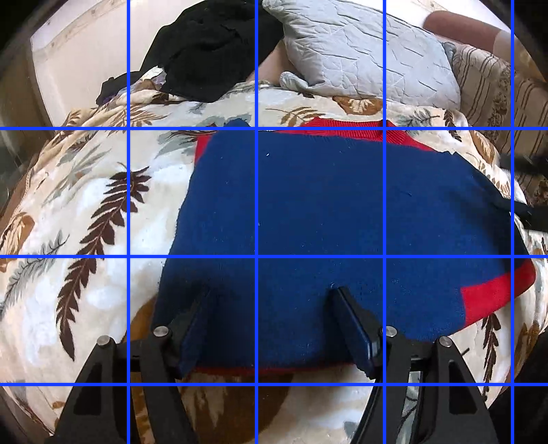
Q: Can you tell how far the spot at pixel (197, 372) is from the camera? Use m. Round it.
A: ~0.10m.
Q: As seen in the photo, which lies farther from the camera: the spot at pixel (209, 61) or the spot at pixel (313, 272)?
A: The spot at pixel (209, 61).
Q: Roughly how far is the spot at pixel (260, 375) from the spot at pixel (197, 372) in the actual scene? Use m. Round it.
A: ~0.04m.
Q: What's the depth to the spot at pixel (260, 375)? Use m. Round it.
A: ~0.10m.
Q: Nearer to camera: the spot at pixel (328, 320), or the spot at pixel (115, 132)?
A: The spot at pixel (328, 320).
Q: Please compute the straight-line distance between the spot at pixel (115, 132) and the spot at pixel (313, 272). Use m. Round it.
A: ~0.43m.
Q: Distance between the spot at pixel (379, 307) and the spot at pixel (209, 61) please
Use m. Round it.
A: ~0.53m.
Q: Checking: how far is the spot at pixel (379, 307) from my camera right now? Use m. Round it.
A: ~0.11m.
